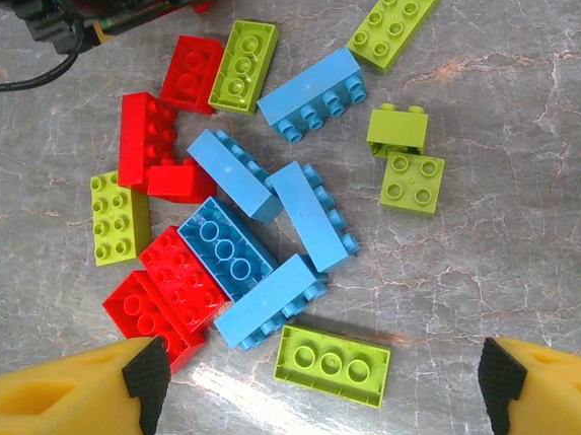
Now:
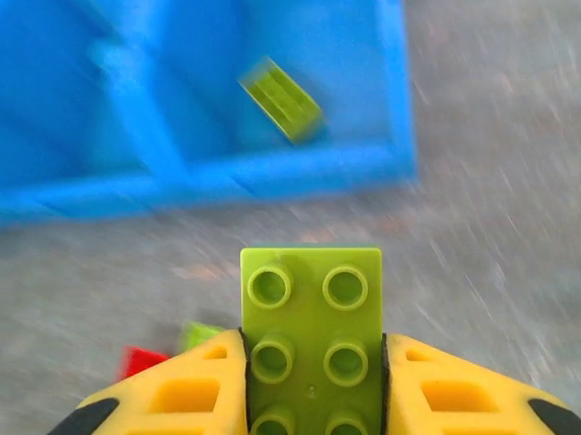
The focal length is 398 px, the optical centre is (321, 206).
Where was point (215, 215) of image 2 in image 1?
out of view
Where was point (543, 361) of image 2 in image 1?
[566, 48]
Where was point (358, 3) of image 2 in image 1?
out of view
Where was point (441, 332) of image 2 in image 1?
[474, 27]
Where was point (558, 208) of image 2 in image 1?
out of view
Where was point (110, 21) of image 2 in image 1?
out of view
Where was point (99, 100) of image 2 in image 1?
out of view
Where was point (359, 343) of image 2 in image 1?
moved
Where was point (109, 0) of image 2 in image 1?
out of view
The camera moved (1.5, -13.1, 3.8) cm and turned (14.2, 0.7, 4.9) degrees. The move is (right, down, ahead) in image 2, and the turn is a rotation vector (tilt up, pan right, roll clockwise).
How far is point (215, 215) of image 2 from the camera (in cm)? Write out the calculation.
Match in image 1: out of view, so can't triangulate
Estimated depth ≈ 30.6 cm
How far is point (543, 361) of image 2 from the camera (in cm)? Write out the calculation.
Match in image 1: (566, 48)
Lens distortion: small
Corrected for the turn = (566, 48) rotated by (-14.2, -0.7, -4.9) degrees = (534, 136)
Parallax in y = 136 - 361 = -225 px
Pixels from centre = 136 - 206 = -70 px
Depth = (focal length × move down - pixels from centre × move ahead) / parallax = (398 × (-13.1) - (-70) × 3.8) / (-225) = (-5213.8 - (-266)) / (-225) = -4947.8 / (-225) = 22.0 cm
